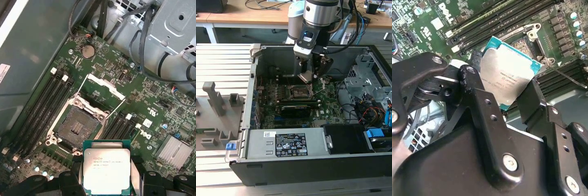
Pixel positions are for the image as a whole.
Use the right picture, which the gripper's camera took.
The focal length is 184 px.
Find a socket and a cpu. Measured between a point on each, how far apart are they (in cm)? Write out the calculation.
Socket: pixel (526, 48), depth ≈ 25.9 cm
Cpu: pixel (509, 79), depth ≈ 14.4 cm
Difference in the image plane ≈ 5.9 cm
Depth difference = 25.9 - 14.4 = 11.5 cm
Total distance = √(difference in the image plane² + depth difference²) = √(5.9² + 11.5²) = 12.9 cm
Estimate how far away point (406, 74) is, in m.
0.08
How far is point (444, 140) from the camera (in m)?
0.07
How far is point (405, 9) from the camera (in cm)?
23.8
